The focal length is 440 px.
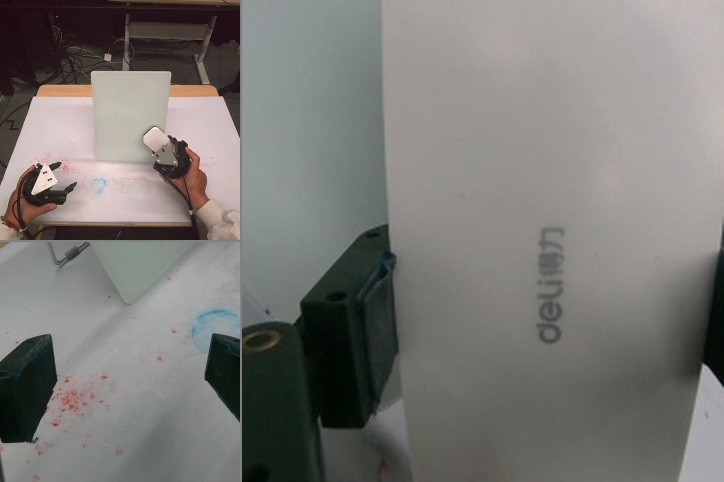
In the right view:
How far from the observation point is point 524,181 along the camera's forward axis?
84mm

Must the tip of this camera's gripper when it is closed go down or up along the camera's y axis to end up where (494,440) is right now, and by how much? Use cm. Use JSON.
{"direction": "down", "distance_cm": 3.7}

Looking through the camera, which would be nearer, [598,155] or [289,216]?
[598,155]

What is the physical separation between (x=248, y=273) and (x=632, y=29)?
0.120 meters

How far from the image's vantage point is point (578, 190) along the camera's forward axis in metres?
0.083

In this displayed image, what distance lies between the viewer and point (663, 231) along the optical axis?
8.2 centimetres

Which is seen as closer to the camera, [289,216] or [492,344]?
[492,344]

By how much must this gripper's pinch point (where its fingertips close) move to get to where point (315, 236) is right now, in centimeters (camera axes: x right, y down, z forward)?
(-6.3, -0.8, 1.5)

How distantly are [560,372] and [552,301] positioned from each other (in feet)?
0.050

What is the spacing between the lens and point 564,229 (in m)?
0.084

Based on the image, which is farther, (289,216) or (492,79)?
(289,216)

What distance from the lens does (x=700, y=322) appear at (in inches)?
3.35

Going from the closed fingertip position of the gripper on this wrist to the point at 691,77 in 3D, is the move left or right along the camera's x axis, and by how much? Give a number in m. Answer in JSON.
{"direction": "right", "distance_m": 0.023}

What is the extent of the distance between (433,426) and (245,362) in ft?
0.148

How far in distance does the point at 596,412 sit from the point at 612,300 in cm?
2.5

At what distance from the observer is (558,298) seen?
0.086 metres

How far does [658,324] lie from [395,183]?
0.059 meters

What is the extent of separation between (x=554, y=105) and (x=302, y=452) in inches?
2.64

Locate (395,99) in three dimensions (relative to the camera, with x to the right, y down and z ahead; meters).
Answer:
(-0.016, -0.027, 0.084)

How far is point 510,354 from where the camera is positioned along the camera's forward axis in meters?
0.089

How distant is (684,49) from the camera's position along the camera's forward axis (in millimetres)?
78

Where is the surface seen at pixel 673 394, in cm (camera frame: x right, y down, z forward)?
(3.9, 3.2, 8.8)

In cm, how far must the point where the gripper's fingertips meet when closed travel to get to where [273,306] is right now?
8.1

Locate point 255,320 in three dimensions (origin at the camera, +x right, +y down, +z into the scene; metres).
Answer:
(-0.067, 0.023, 0.132)

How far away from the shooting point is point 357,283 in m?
0.075
